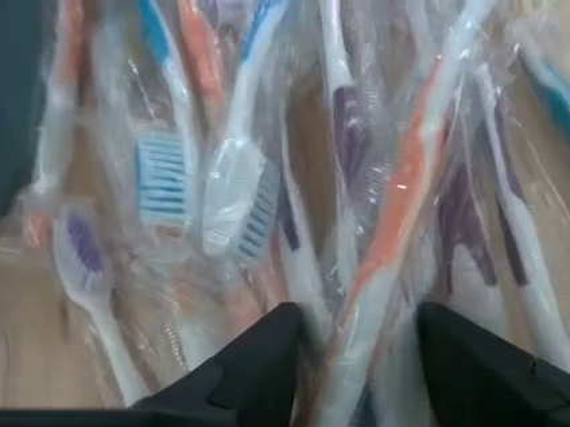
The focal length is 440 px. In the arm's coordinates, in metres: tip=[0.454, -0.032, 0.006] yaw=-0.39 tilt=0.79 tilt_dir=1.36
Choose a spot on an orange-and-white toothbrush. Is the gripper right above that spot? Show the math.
Orange-and-white toothbrush: pixel (363, 317)
Going straight down, the gripper lands at: (365, 322)
Gap right in the image ~ 0.000 m
Gap up in the image ~ 0.000 m
Image right, in the arm's axes = (cos(yaw), sin(yaw)) = (cos(-0.39), sin(-0.39)) = (0.925, -0.380)
Image up, in the arm's axes = (-sin(yaw), cos(yaw)) = (0.380, 0.925)
Move = gap right * image right + gap up * image up = 0.000 * (0.925, -0.380) + 0.000 * (0.380, 0.925) = (0.000, 0.000) m
Target = tip + move = (0.454, -0.032) + (0.000, 0.000) = (0.454, -0.032) m
Length of the move = sqrt(0.000**2 + 0.000**2) = 0.000 m
Lined up (within 0.02 m)? 0.000 < 0.02, so yes
